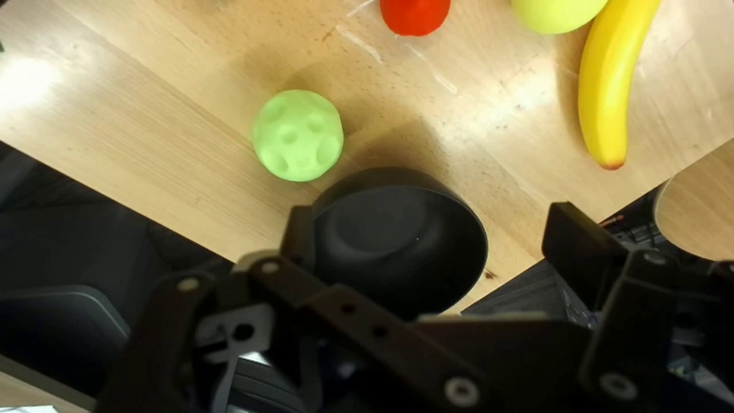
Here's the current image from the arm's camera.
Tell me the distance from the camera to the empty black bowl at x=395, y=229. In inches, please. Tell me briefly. Estimated at 15.9 inches.
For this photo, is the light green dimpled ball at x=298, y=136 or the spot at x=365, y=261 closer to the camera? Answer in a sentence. The light green dimpled ball at x=298, y=136 is nearer.
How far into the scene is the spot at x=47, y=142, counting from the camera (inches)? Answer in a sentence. I'd estimate 12.7 inches.
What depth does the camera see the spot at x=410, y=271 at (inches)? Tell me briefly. Approximately 16.4 inches.
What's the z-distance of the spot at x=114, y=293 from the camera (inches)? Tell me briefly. Maybe 42.4 inches.
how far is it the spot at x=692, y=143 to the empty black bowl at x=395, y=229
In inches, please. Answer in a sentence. My estimate is 10.8 inches.
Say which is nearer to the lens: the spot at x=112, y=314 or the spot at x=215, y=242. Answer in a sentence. The spot at x=215, y=242 is closer.
